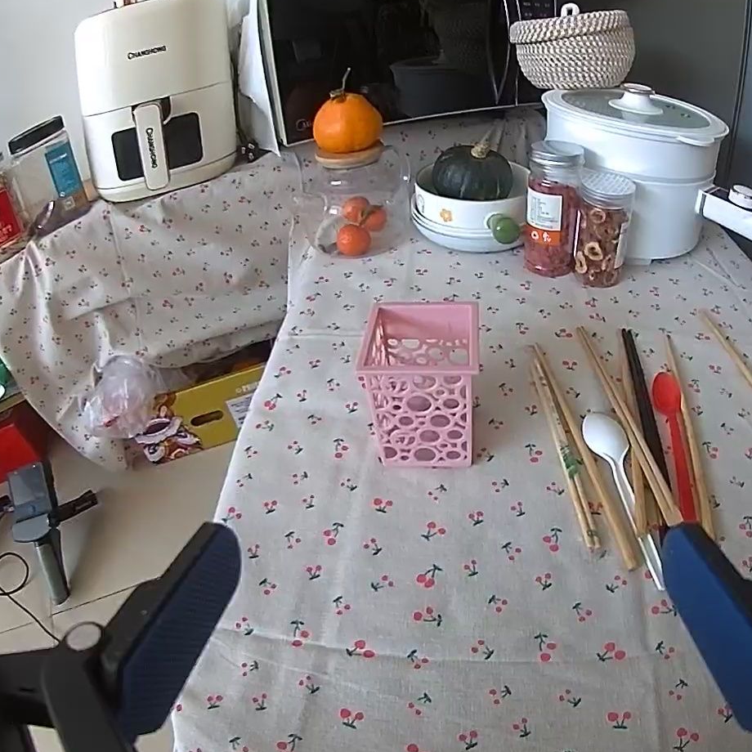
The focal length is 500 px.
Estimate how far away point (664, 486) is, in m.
0.327
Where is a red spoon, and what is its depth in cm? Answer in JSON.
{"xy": [664, 386], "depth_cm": 41.4}
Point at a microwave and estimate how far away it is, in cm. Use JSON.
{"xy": [414, 32], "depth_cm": 56.7}
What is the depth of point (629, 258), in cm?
57.2
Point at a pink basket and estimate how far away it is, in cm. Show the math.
Location: (418, 412)
Edge pixels: (417, 302), (417, 466)
Span in pixels = 466 - 302 = 164 px
True span ≈ 11.9 cm
Distance = focal length · true span / span in pixels = 500 · 11.9 / 164 = 36.3 cm
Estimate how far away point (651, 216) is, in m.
0.514
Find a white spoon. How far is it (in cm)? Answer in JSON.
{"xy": [604, 434], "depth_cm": 37.0}
